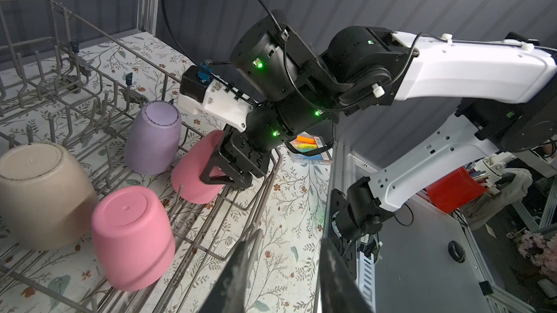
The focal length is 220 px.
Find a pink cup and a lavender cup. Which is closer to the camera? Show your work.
Pink cup: pixel (131, 227), depth ≈ 21.8 cm
Lavender cup: pixel (155, 134), depth ≈ 31.0 cm
Comparison: 21.8 < 31.0
Answer: pink cup
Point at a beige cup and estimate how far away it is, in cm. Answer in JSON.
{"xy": [40, 184], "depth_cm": 20.9}
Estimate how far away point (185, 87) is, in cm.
26.0
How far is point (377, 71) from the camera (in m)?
0.210
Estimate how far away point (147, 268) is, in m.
0.251
